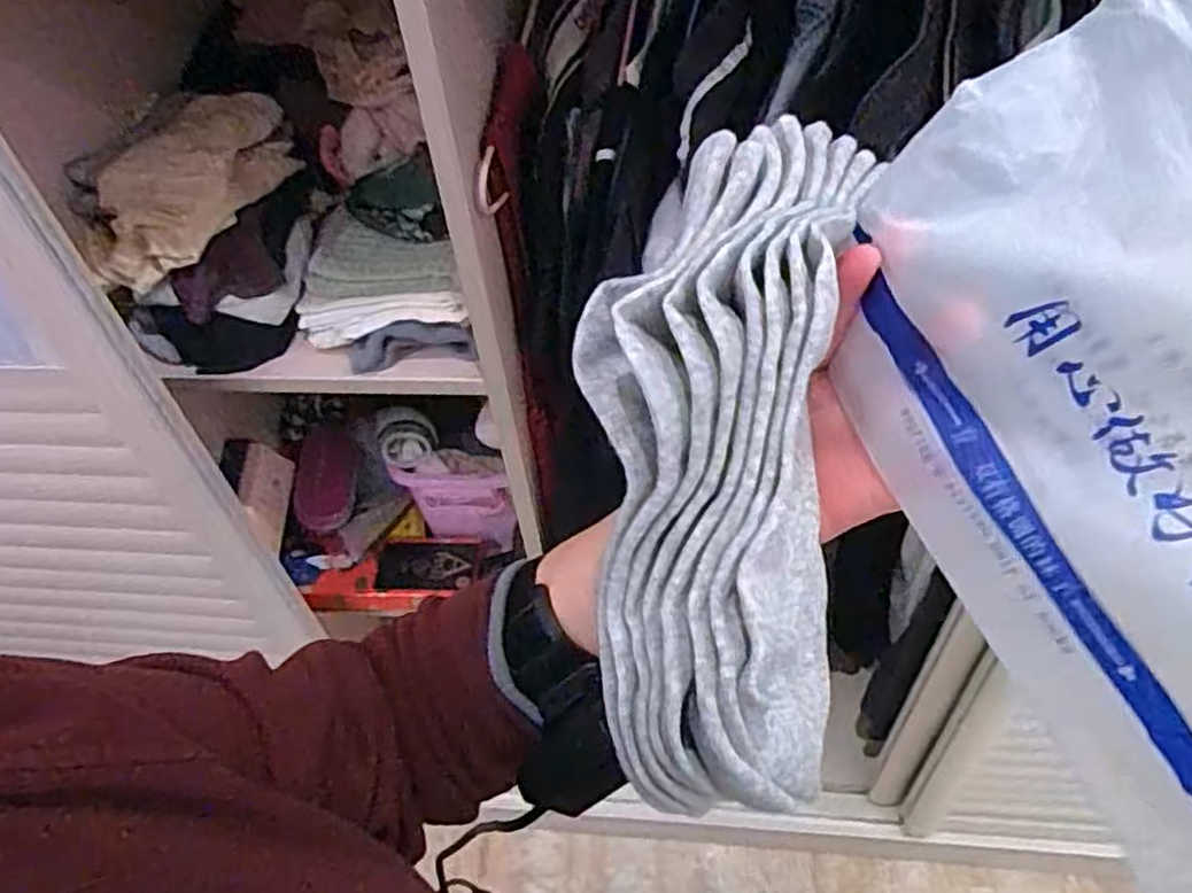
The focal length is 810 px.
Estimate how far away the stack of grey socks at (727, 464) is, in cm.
25.3
